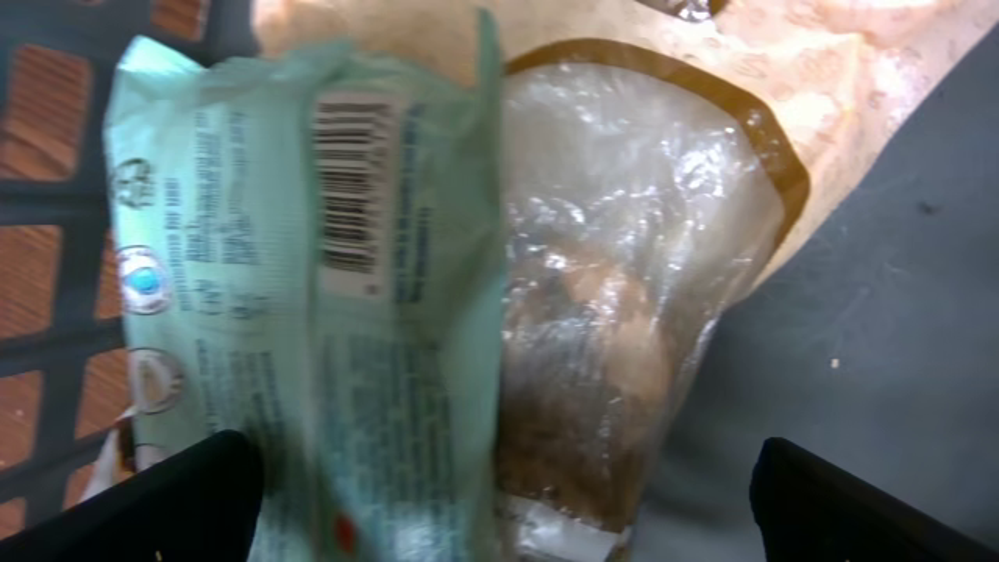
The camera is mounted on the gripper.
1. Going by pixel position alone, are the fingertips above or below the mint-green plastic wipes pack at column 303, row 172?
below
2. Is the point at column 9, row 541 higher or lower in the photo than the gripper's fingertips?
lower
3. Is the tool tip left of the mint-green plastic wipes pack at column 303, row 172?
nope
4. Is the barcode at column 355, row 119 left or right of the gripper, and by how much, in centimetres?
left 2 cm
